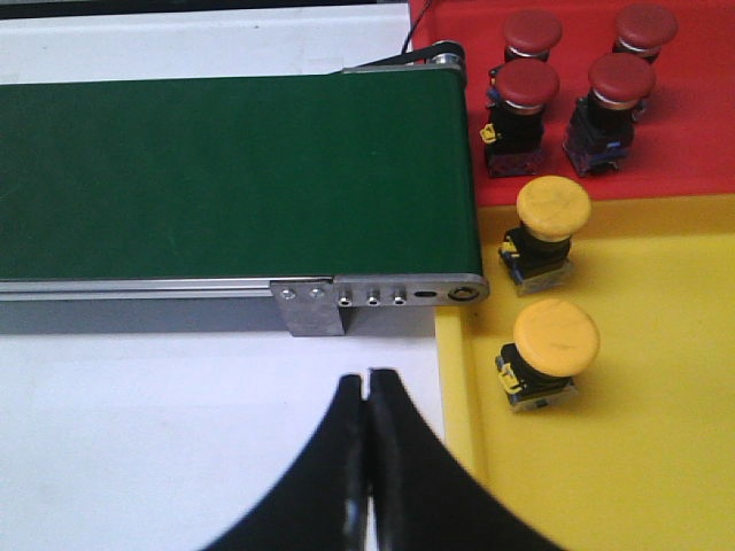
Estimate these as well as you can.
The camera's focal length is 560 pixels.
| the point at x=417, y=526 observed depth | 64mm |
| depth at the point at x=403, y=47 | 439mm |
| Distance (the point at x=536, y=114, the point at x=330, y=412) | 306mm |
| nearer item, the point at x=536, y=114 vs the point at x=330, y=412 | The point at x=330, y=412 |
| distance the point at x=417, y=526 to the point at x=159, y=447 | 300mm |
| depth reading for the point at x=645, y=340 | 336mm |
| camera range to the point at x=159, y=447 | 326mm |
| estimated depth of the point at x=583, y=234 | 370mm |
